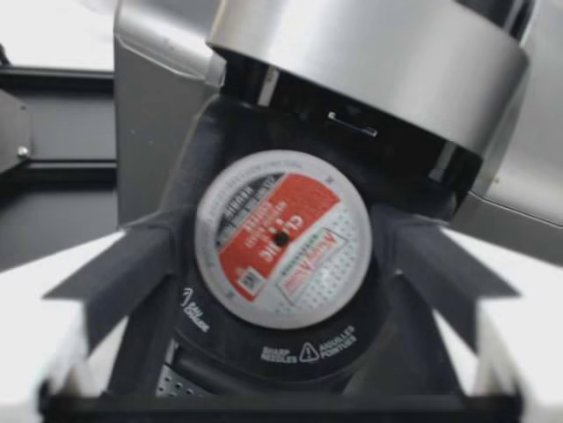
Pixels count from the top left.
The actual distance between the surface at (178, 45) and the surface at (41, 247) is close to 326 millimeters.
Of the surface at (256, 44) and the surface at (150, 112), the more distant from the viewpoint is the surface at (150, 112).
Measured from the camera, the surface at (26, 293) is 72 millimeters away.
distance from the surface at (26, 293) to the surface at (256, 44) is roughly 95 millimeters
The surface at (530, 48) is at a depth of 255 millimeters.
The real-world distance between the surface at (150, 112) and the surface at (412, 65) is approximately 162 millimeters.
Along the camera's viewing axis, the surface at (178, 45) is 244 millimeters out.
